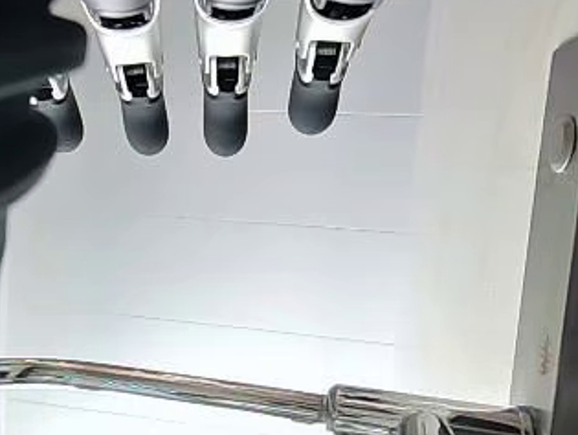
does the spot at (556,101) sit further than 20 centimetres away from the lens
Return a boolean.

True

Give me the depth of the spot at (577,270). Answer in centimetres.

About 39.3 centimetres.

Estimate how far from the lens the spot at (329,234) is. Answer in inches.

About 48.5 inches.

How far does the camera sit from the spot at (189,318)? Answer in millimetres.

About 1279 millimetres.

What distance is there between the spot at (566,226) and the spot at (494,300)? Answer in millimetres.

About 279 millimetres.

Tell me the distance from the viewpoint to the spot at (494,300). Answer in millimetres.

About 662 millimetres.

